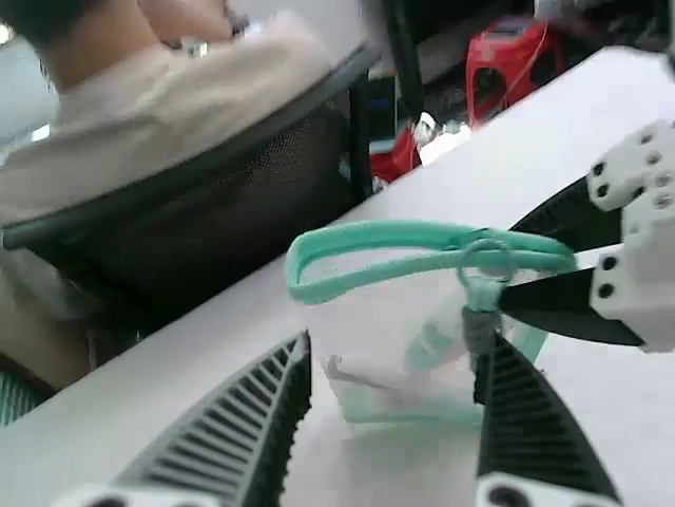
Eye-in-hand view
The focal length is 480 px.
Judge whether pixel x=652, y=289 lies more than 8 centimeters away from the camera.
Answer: yes
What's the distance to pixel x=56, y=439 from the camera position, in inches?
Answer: around 20.4 inches
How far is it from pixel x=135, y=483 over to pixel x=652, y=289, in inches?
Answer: around 5.7 inches
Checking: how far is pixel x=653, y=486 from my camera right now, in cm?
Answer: around 28.6 centimeters
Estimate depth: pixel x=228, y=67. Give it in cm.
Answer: around 49.7 centimeters
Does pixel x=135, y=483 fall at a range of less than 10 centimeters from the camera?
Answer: yes
